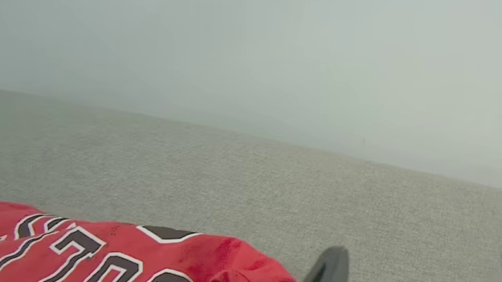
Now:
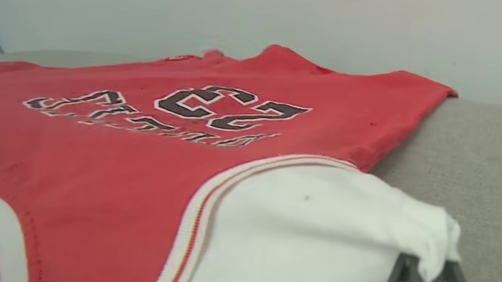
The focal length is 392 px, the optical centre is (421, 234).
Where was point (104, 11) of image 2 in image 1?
[34, 52]
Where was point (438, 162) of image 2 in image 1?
[383, 221]
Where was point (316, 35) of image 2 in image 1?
[261, 98]
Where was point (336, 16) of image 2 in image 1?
[282, 84]
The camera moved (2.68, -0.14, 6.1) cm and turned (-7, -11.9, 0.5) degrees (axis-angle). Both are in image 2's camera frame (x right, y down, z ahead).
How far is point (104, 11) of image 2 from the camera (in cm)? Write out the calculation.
Match in image 1: (34, 52)
Lens distortion: too large to triangulate
Estimated depth ≈ 64.7 cm
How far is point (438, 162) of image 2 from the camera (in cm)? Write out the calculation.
Match in image 1: (383, 221)
Lens distortion: small
Corrected for the turn = (383, 221) rotated by (7, 11.9, -0.5) degrees = (465, 172)
Shift in x = 465 - 438 = 27 px
Pixels from centre = 465 - 421 = 44 px
Depth = (focal length · move right - pixels from centre · move ahead) / shift = (392 · 2.68 - 44 · 6.1) / 27 = (1050.56 - 268.4) / 27 = 782.16 / 27 = 29.0 cm
